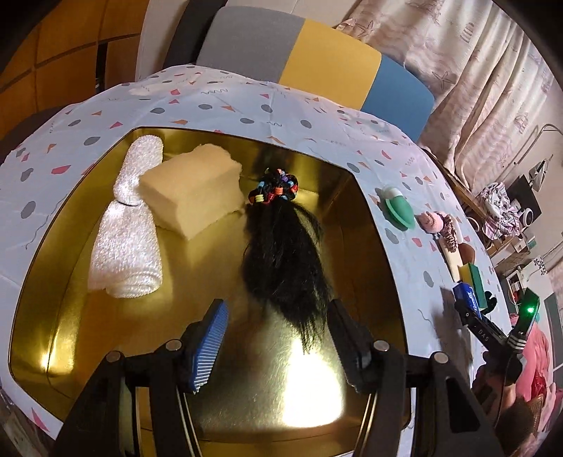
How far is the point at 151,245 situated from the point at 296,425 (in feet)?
0.563

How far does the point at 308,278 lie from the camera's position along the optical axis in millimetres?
157

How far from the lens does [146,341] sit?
0.125 meters

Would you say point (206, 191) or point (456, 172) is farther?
point (456, 172)

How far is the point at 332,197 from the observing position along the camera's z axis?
27.6 cm

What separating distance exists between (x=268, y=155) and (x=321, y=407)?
258mm

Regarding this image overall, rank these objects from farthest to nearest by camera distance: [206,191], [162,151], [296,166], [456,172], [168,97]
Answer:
1. [456,172]
2. [168,97]
3. [296,166]
4. [162,151]
5. [206,191]

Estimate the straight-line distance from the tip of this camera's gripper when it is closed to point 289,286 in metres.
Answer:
0.023

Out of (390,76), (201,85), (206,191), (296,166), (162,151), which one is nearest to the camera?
(206,191)

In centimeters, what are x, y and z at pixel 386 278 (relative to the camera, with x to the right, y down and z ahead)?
(9.3, 2.8, 16.6)

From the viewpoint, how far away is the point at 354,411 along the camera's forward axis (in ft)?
0.447

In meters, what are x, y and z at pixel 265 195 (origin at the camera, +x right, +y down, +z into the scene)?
(-0.010, -0.045, 0.193)

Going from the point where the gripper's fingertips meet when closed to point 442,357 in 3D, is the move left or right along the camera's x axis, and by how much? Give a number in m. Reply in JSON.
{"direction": "right", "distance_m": 0.066}

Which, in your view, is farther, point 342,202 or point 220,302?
point 342,202

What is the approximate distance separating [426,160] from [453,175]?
0.608 m

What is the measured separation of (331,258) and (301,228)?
0.066 m

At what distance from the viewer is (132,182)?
0.479 ft

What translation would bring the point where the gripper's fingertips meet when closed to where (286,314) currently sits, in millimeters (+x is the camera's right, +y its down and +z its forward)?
(9, 23, 42)

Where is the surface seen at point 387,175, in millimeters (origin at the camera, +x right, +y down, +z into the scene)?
(268, -170, 453)

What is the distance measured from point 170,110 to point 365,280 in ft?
1.382

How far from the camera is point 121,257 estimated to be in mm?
118

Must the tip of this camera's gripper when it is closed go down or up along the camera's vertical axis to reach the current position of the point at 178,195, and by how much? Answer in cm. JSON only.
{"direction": "up", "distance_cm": 7.0}

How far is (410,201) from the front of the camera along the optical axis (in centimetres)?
41.9

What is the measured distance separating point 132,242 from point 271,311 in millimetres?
120

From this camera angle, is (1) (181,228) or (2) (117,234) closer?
(2) (117,234)

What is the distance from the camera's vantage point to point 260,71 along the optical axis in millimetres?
680

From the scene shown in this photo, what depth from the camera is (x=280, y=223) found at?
173 millimetres
